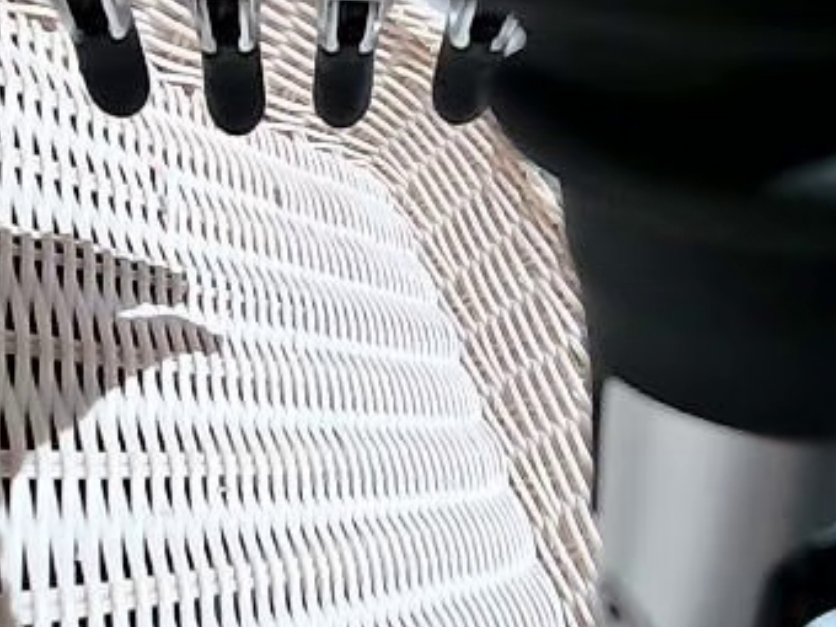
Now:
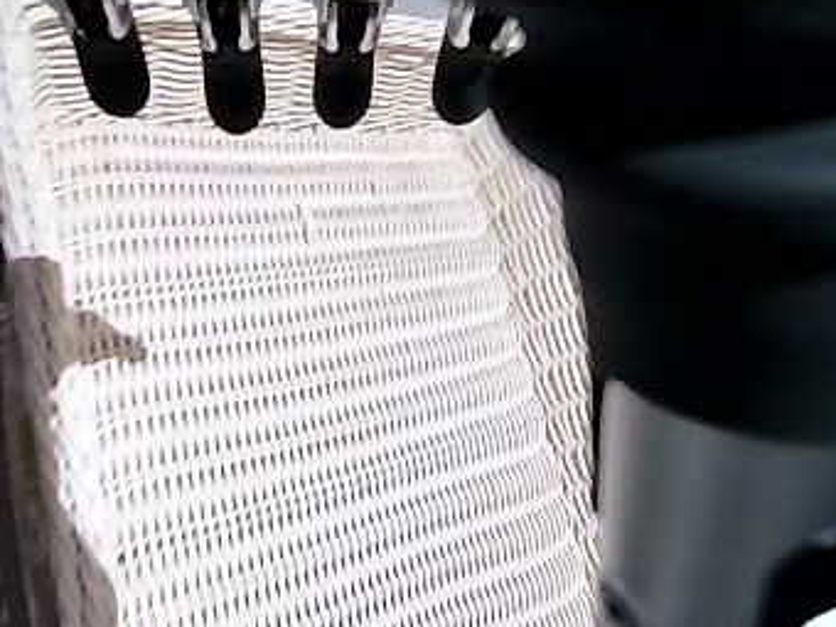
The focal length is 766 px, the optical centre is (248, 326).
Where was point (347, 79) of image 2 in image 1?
on the gripper
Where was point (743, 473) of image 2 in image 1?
on the gripper
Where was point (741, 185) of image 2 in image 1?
on the gripper
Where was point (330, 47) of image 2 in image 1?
on the gripper
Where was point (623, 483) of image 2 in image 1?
on the gripper
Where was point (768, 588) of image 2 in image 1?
on the gripper
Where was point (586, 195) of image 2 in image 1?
on the gripper
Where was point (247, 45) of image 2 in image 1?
on the gripper
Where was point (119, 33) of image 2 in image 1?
on the gripper
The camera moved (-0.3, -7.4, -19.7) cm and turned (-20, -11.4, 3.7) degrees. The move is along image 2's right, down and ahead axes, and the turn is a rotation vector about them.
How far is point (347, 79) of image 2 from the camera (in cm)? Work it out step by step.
Same point in image 1: it moves with the camera, so can't triangulate
Depth ≈ 17.0 cm
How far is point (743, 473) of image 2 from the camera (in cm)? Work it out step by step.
Same point in image 1: it moves with the camera, so can't triangulate
Depth ≈ 6.4 cm
